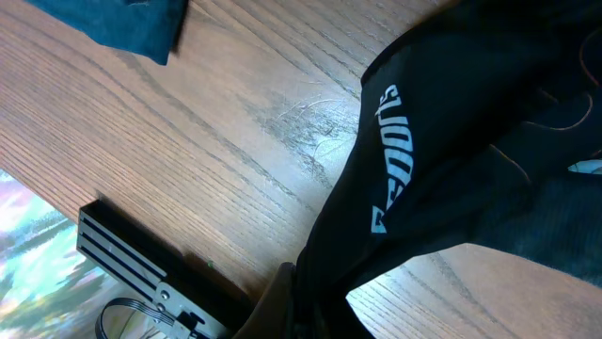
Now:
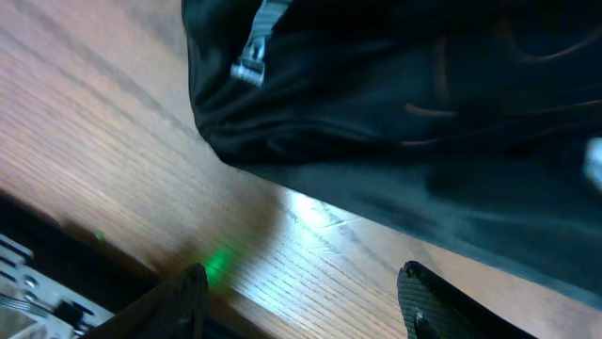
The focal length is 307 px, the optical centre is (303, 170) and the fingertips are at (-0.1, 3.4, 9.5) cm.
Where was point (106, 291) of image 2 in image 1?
[214, 306]
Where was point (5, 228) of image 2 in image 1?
[149, 256]
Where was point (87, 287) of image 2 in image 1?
[204, 302]
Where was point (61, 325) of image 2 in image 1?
[184, 331]
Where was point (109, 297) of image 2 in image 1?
[216, 310]
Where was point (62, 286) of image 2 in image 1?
[186, 299]
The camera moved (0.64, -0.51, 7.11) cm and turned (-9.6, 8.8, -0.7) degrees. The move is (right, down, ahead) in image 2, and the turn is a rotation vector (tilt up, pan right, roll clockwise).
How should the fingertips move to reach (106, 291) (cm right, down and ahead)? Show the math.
Match in image 1: (214, 306)
Lens distortion: small
With the camera's turn undone = (214, 306) rotated by (9.6, -8.8, 0.7) degrees = (166, 253)
Parallax in x = 166 - 106 = 60 px
Pixels from centre = 166 - 303 = -137 px
Depth = (focal length * move right - pixels from centre * move ahead) / parallax = (307 * 0.64 - (-137) * 7.11) / 60 = (196.48 - (-974.07)) / 60 = 1170.55 / 60 = 19.5 cm
Right of the camera ≈ -12.7 cm
Down from the camera ≈ 7.8 cm
Offset = (right, down, depth) - fingertips = (-12.7, 7.8, 19.5) - (-0.1, 3.4, 9.5) = (-12.6, 4.4, 10.0) cm
Would the fingertips close on that exact spot? no
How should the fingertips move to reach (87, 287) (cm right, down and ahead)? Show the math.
Match in image 1: (204, 302)
Lens distortion: small
With the camera's turn undone = (204, 302) rotated by (9.6, -8.8, 0.7) degrees = (155, 249)
Parallax in x = 155 - 87 = 68 px
Pixels from centre = 155 - 303 = -148 px
Depth = (focal length * move right - pixels from centre * move ahead) / parallax = (307 * 0.64 - (-148) * 7.11) / 68 = (196.48 - (-1052.28)) / 68 = 1248.76 / 68 = 18.4 cm
Right of the camera ≈ -13.1 cm
Down from the camera ≈ 7.2 cm
Offset = (right, down, depth) - fingertips = (-13.1, 7.2, 18.4) - (-0.1, 3.4, 9.5) = (-13.0, 3.8, 8.9) cm
Would the fingertips close on that exact spot? no
